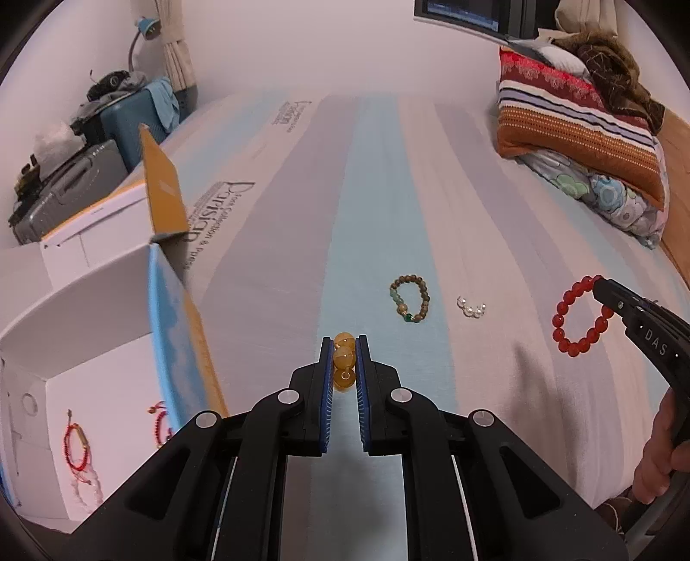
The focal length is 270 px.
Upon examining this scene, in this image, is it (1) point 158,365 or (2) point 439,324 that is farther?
(2) point 439,324

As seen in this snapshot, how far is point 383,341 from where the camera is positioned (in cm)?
27.8

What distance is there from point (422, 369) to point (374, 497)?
0.140 metres

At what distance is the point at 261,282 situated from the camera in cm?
32.6

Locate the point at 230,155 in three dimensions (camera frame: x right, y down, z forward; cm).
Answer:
(-30.1, -34.1, 60.1)

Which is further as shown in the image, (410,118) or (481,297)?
(410,118)

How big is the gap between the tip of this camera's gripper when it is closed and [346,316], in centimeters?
16.6

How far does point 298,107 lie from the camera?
31.78 inches

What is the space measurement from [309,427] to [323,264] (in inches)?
11.47

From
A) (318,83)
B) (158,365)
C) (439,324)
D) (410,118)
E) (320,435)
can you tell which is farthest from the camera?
(318,83)

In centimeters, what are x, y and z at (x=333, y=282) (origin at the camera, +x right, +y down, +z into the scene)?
(-1.2, -0.1, 32.8)

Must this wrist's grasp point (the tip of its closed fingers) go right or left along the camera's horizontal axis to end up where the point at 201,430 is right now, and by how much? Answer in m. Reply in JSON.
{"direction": "left", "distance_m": 0.038}

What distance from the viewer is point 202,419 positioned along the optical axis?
61 mm

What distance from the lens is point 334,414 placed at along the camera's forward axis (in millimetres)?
229

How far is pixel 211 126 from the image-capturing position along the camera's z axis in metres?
0.732

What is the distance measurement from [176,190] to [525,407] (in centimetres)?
56.3

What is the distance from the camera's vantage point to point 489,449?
50 millimetres

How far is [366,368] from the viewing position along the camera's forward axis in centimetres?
9.5

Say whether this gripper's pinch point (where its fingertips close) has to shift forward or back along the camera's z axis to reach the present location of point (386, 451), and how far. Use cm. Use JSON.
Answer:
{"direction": "back", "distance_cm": 6.7}

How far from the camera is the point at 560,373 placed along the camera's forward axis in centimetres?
24.4

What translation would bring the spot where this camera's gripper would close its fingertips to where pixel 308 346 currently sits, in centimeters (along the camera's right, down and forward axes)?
(-3.6, 3.1, 14.2)

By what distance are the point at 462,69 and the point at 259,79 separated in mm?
875

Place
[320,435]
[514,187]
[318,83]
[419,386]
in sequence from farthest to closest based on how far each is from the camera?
[318,83] → [514,187] → [419,386] → [320,435]

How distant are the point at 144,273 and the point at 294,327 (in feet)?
0.571

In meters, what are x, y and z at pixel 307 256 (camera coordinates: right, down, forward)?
(-0.049, -0.037, 0.359)

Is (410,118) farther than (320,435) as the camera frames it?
Yes

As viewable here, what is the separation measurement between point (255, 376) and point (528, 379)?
31.1 centimetres
